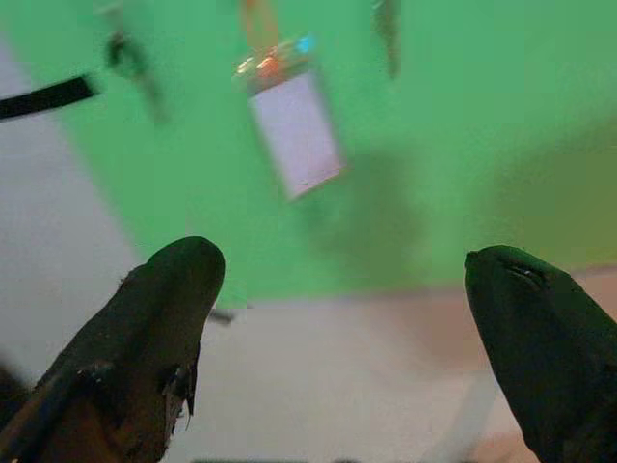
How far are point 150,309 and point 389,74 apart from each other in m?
0.24

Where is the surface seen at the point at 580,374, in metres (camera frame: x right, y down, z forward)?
(0.042, 0.022, 0.062)

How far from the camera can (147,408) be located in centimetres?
6.5

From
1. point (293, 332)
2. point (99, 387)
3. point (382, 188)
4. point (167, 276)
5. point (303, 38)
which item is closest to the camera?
point (99, 387)

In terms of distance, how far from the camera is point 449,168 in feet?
0.99

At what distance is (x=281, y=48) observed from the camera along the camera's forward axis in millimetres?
257

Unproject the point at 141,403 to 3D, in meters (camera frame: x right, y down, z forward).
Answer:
(-0.028, 0.027, 0.063)

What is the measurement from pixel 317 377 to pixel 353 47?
1.274 feet

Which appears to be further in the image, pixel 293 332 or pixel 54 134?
pixel 293 332

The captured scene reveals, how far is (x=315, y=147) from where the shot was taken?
0.907 ft

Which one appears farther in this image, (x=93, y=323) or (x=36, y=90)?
(x=36, y=90)

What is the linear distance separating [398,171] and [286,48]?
0.12m

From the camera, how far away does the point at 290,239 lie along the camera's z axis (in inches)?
14.11

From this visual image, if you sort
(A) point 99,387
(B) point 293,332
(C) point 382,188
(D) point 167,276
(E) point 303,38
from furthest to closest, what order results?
(B) point 293,332 > (C) point 382,188 > (E) point 303,38 > (D) point 167,276 > (A) point 99,387

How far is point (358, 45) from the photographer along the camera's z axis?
25.4 centimetres

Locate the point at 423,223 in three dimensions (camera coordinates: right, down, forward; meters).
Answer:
(0.095, -0.011, 0.335)

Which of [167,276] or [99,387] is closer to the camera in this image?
[99,387]

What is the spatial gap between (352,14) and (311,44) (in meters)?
0.03

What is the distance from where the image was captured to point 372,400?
520 mm

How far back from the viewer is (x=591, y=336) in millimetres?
63

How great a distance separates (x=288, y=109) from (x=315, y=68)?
0.109ft

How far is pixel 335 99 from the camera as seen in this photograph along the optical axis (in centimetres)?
27.6

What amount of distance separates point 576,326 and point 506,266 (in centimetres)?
2.1
